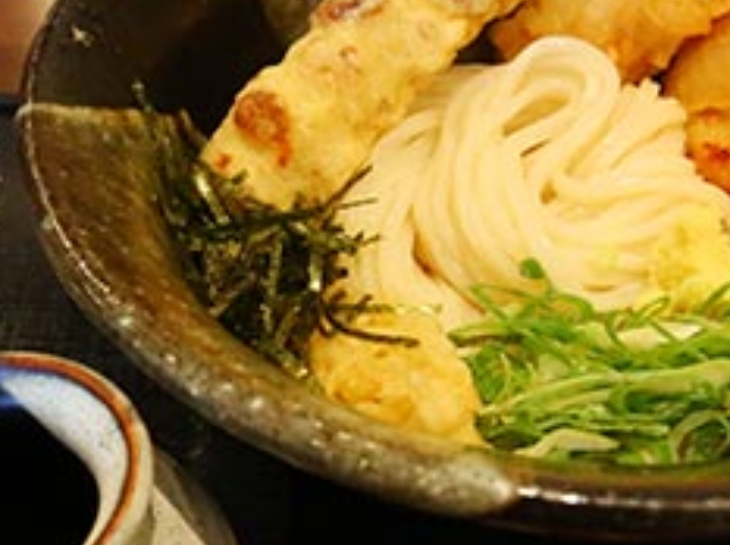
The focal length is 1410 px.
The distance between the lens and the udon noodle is 31.4 cm.
